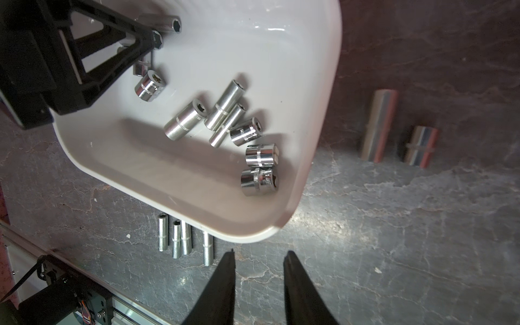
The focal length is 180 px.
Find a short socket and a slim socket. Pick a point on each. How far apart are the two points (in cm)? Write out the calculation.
Short socket: pixel (194, 113), depth: about 18.4 cm
Slim socket: pixel (237, 113), depth: about 17.2 cm
Difference in the image plane: about 4.5 cm
Depth difference = 18.4 - 17.2 = 1.2 cm
Straight-line distance = sqrt(difference in the image plane^2 + depth difference^2) = sqrt(4.5^2 + 1.2^2) = 4.7 cm
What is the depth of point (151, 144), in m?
0.23
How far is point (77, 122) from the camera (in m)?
0.20
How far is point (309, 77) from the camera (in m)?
0.15
